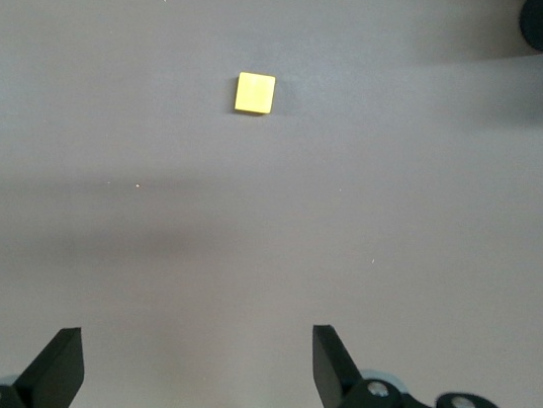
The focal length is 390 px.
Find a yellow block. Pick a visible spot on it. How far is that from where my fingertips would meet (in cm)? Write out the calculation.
Where the fingertips would meet: pixel (198, 333), depth ≈ 16.4 cm
Yellow block: pixel (256, 88), depth ≈ 55.8 cm
Ahead = object depth − fingertip depth = 55.8 − 16.4 = 39.4 cm
Right of the fingertips ≈ 5.7 cm
Down from the fingertips ≈ -20.6 cm
Total distance = √(ahead² + right² + down²) = √(39.4² + 5.7² + (-20.6)²) = 44.8 cm
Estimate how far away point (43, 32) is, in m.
0.569
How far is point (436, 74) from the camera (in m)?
0.569
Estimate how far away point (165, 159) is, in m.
0.599
